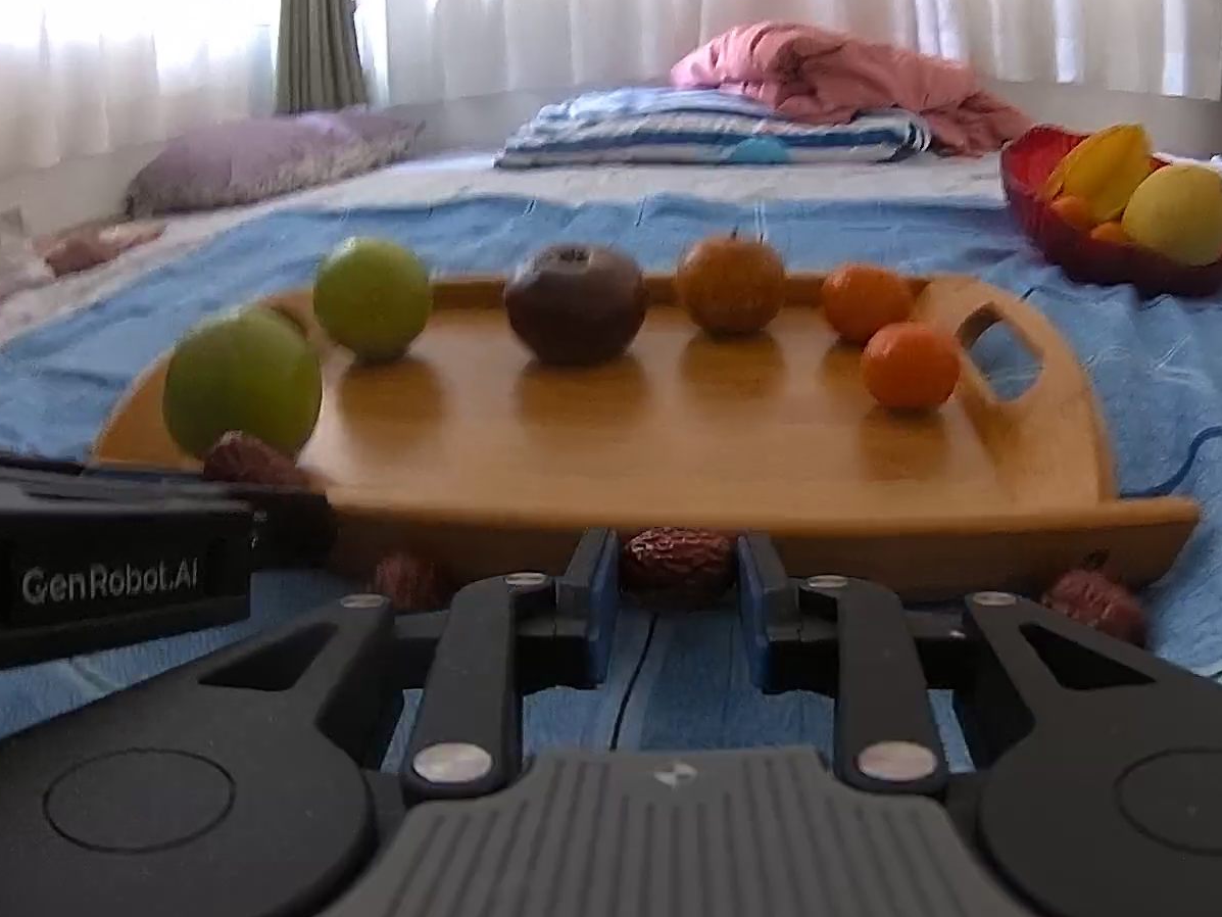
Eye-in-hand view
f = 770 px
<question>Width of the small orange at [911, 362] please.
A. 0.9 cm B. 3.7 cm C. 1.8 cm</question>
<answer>B</answer>
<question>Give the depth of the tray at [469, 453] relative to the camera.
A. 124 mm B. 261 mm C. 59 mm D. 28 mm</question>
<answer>B</answer>
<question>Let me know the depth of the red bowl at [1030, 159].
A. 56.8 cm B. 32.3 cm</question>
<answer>A</answer>
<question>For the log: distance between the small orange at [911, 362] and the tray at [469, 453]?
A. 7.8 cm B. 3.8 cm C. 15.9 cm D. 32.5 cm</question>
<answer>C</answer>
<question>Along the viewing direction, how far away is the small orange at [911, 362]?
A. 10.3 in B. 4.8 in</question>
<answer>A</answer>
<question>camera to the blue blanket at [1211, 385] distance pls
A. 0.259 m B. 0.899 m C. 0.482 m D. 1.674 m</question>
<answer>A</answer>
